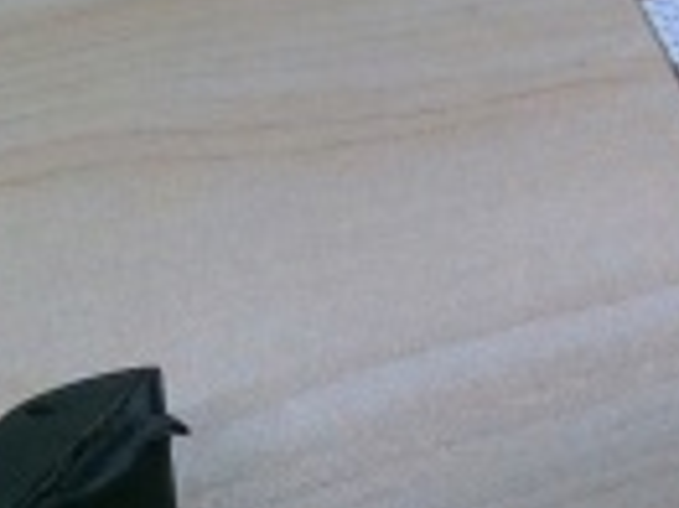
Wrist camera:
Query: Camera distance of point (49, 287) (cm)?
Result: 12.5 centimeters
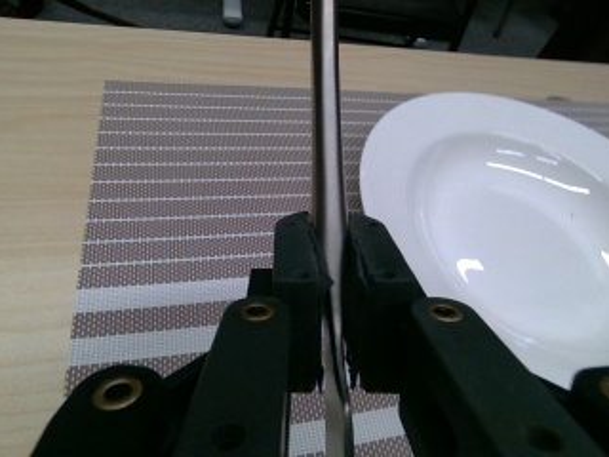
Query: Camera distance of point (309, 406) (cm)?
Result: 16.9 centimeters
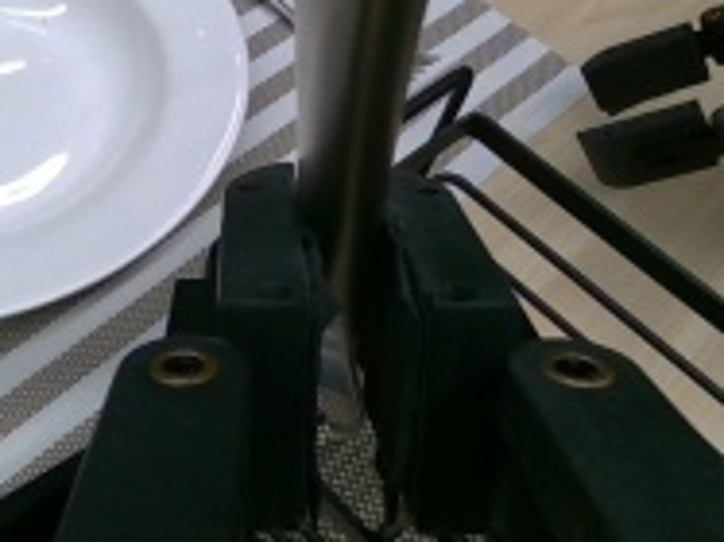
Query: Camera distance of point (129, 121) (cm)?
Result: 30.4 centimeters
